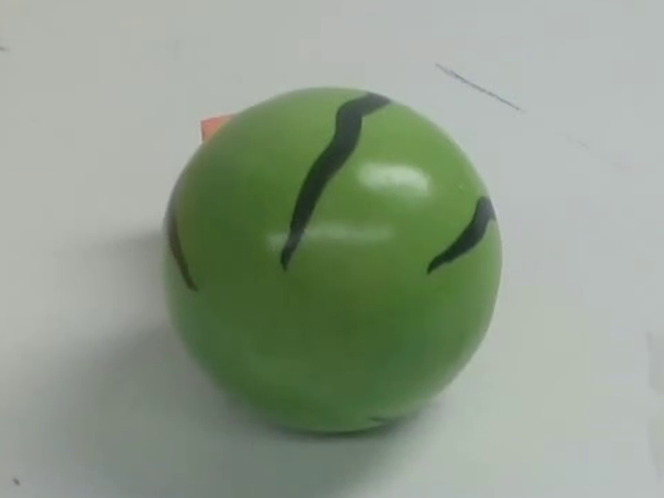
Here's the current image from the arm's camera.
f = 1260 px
How broad is the green ball seen at <332, 218>, in meters?
Just about 0.071 m.
Estimate depth: the green ball seen at <332, 218>. (Unit: meters)
Roughly 0.252 m.
